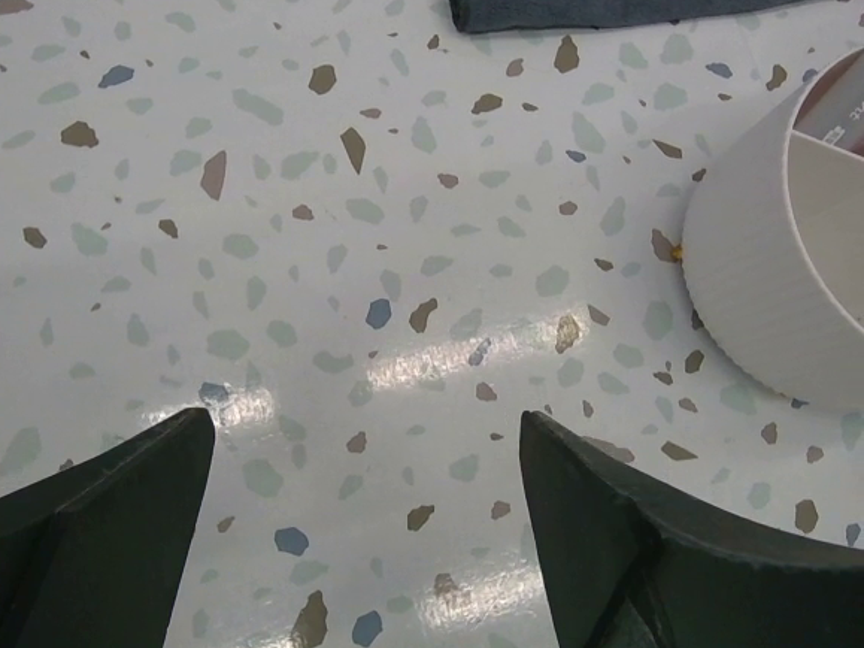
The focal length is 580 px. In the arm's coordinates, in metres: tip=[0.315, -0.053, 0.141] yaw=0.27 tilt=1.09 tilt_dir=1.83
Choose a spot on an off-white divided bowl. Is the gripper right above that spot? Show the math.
Off-white divided bowl: at (772, 238)
Spot straight below the gripper: (363, 444)
Gap right in the picture ≈ 0.153 m
Gap up in the picture ≈ 0.074 m
Picture right, in the arm's axes = (cos(yaw), sin(yaw)) = (cos(0.27), sin(0.27)) = (0.964, 0.267)
Picture up, in the arm's axes = (-sin(yaw), cos(yaw)) = (-0.267, 0.964)
Move = gap right × picture right + gap up × picture up = 0.153 × (0.964, 0.267) + 0.074 × (-0.267, 0.964) = (0.128, 0.112) m
New position = tip + move = (0.315, -0.053) + (0.128, 0.112) = (0.443, 0.059) m
Distance to move = √(0.128² + 0.112²) = 0.170 m
Lined up (within 0.02 m)? 0.170 ≥ 0.02, so no
